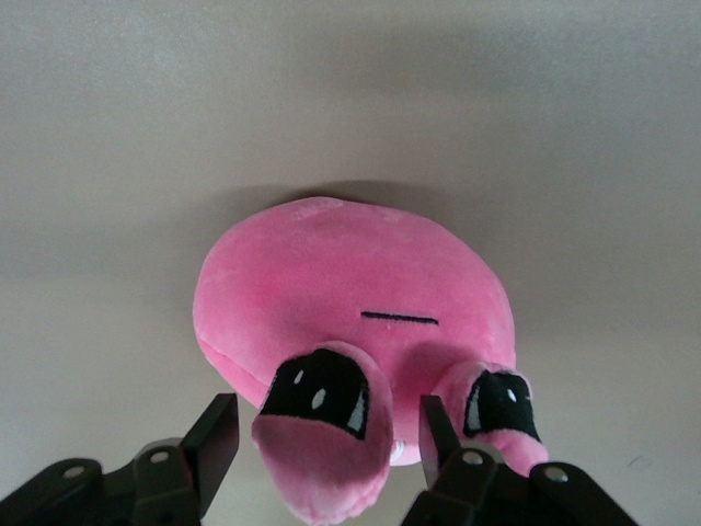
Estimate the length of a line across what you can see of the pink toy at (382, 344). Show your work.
Actual size ≈ 14.4 cm
Edge pixels: (231, 383), (509, 312)
Apparent size = √((509 - 231)² + (383 - 312)²) = 287 px
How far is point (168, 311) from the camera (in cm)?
32.2
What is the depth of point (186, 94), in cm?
25.3
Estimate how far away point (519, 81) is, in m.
0.266
